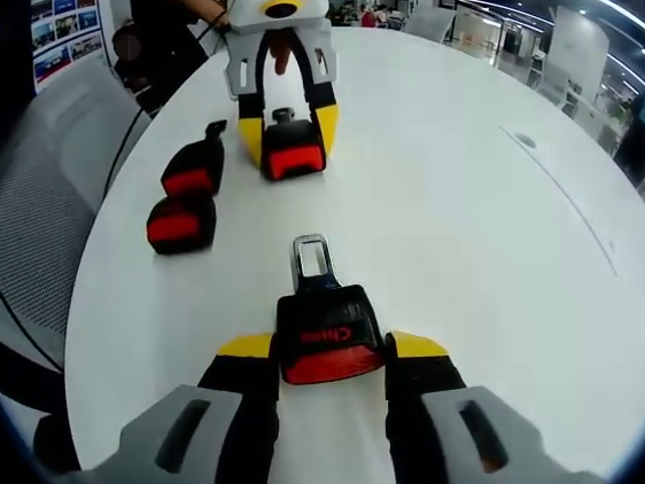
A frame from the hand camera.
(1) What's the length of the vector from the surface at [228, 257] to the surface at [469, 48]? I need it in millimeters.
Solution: approx. 5921 millimeters
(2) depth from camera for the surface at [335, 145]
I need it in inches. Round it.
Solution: approx. 9 inches
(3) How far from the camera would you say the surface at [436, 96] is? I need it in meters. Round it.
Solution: approx. 0.34 meters
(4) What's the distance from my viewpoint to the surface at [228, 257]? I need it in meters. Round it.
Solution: approx. 0.16 meters
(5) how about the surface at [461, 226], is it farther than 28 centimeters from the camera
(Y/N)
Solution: N
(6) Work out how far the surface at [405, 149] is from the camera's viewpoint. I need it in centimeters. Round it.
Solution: approx. 23 centimeters
